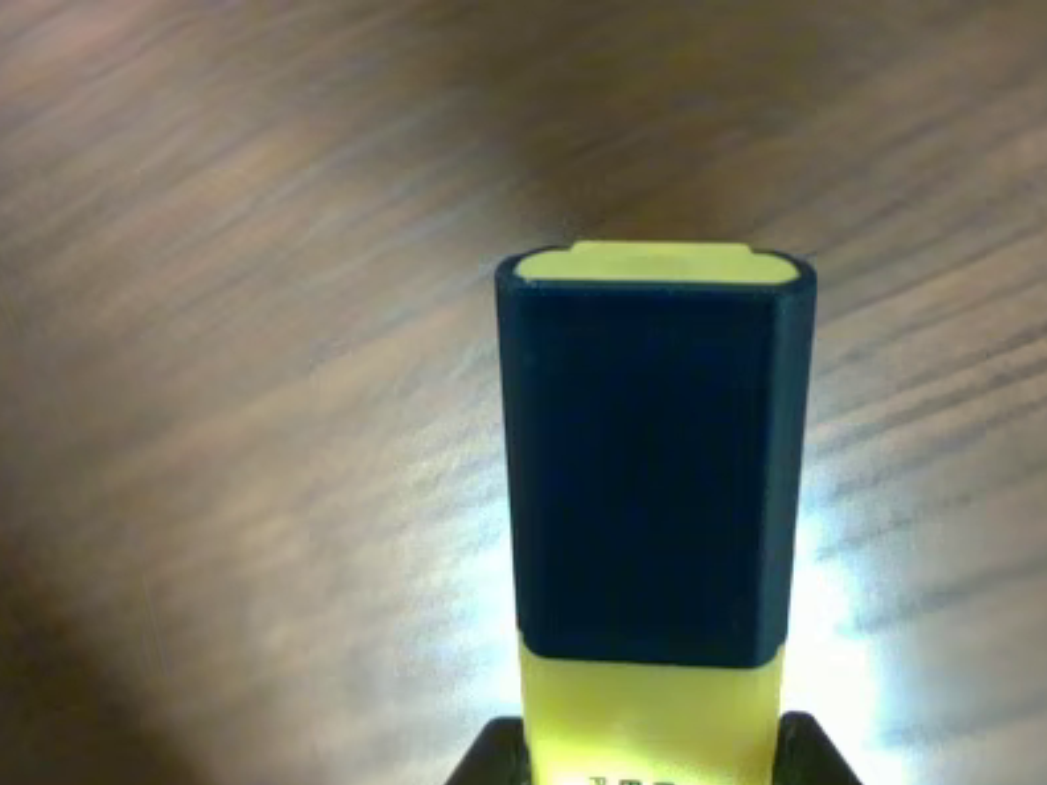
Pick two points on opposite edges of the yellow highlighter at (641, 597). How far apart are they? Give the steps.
Actual size ≈ 2.3 cm
Edge pixels: (516, 597), (786, 597)
Apparent size = 786 − 516 = 270 px
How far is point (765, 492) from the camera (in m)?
0.069
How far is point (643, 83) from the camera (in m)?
0.119
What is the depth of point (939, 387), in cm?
13.6
